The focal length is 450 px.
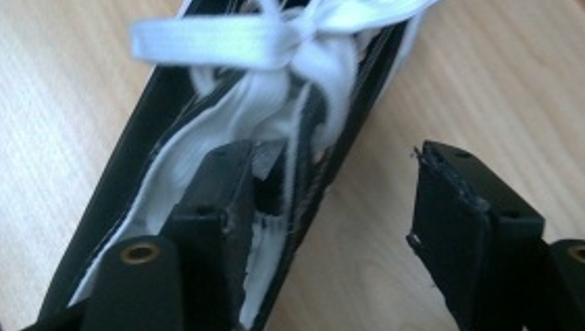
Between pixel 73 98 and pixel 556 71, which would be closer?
pixel 73 98

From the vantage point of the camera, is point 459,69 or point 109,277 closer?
point 109,277

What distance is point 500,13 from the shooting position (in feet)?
0.725

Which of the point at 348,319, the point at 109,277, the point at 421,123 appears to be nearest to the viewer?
the point at 109,277

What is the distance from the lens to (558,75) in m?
0.217

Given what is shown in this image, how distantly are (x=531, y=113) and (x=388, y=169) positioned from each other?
0.077 meters

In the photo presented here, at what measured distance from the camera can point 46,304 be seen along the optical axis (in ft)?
0.529

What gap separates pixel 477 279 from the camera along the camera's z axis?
3.01 inches

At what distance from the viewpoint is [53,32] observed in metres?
0.191

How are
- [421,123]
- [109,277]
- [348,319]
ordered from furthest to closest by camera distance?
[421,123]
[348,319]
[109,277]

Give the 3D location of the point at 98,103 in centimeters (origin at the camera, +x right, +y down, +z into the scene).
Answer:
(-8.0, -2.6, 18.6)

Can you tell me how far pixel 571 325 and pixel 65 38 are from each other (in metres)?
0.202

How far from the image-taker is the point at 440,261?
90 mm

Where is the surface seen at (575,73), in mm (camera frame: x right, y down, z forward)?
(138, -45, 219)

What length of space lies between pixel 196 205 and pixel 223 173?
0.012 meters

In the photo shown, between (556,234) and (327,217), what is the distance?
10.3cm

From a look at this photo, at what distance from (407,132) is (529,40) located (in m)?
0.082

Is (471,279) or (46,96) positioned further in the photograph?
(46,96)

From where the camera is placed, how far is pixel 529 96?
212 millimetres

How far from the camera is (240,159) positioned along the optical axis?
0.093 m

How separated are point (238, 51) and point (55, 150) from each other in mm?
105

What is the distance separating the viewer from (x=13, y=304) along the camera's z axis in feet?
0.543

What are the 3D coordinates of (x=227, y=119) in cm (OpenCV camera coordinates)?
(-1.7, -1.2, 11.8)
